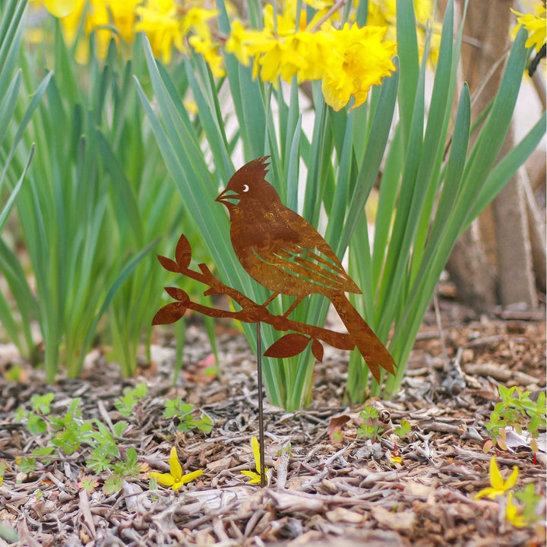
The range from the camera to the metal stake rod is 60.6 cm.
The distance from the camera to the daffodil bloom cluster at pixel 316,54 is 56.3 cm.
The photo places the metal leaf cutout at pixel 288,346 at a depth of 62.2 cm.
